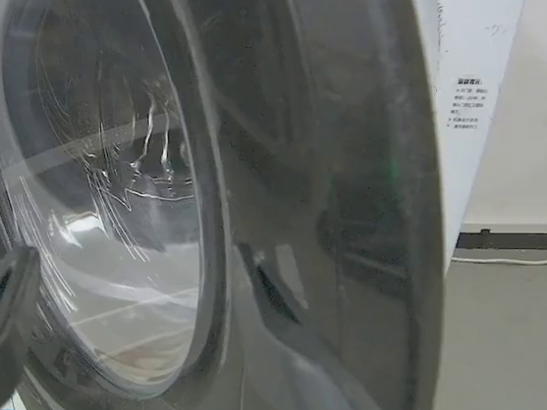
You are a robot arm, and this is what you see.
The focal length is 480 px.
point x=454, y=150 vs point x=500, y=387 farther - point x=500, y=387
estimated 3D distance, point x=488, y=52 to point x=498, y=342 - 24.7 inches
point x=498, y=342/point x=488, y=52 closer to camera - point x=488, y=52
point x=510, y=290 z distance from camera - 43.2 inches
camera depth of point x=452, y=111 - 19.6 inches
